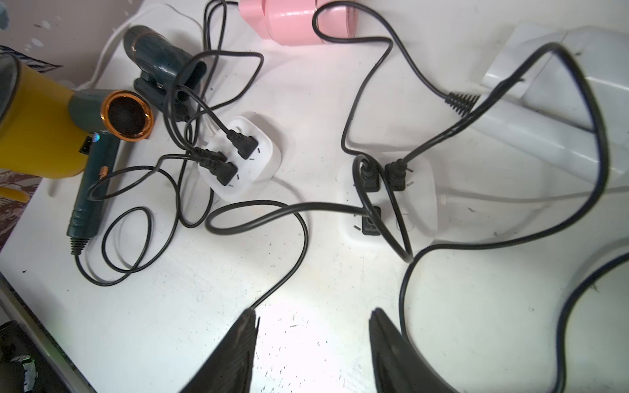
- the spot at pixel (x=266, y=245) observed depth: 0.28m.
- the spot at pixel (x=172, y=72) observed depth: 0.34m.
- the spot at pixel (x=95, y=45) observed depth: 0.51m.
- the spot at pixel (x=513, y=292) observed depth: 0.20m.
